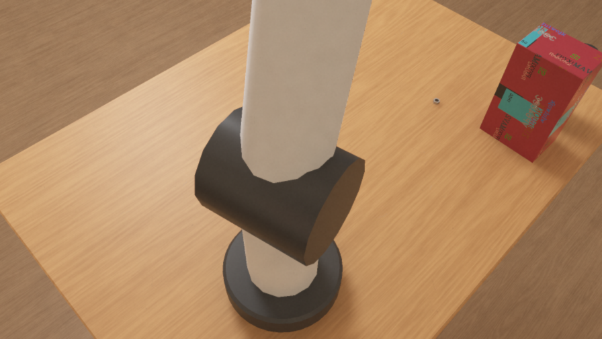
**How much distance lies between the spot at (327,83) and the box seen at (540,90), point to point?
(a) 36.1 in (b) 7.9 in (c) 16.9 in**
(c) 16.9 in

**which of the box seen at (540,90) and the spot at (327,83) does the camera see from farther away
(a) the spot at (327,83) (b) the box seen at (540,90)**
(b) the box seen at (540,90)

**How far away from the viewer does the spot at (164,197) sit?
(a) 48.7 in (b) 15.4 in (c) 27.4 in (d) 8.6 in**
(c) 27.4 in

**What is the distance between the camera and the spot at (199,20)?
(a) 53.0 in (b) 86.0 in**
(b) 86.0 in

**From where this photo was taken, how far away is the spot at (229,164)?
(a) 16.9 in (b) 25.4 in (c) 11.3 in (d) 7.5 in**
(a) 16.9 in

